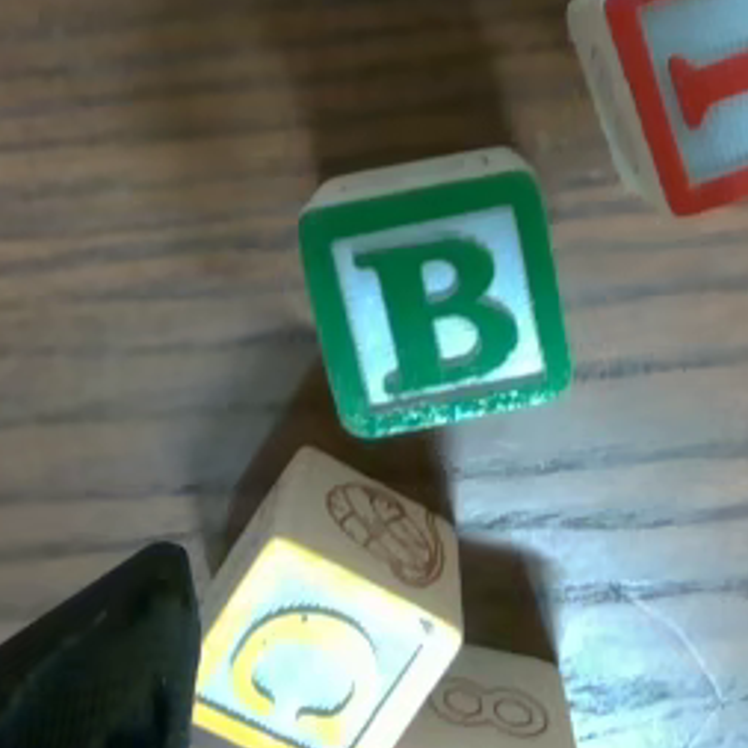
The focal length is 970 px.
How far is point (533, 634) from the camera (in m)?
0.162
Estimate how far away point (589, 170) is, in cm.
14.6
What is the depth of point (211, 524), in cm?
15.3
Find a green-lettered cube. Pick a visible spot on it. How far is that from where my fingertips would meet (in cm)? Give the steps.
Where the fingertips would meet: at (508, 601), depth ≈ 9.5 cm
Green-lettered cube: at (430, 270), depth ≈ 11.6 cm
Forward = object depth − fingertip depth = 11.6 − 9.5 = 2.1 cm
Right of the fingertips ≈ -1.0 cm
Down from the fingertips ≈ -3.3 cm
Distance = √(forward² + right² + down²) = √(2.1² + (-1.0)² + (-3.3)²) = 4.0 cm
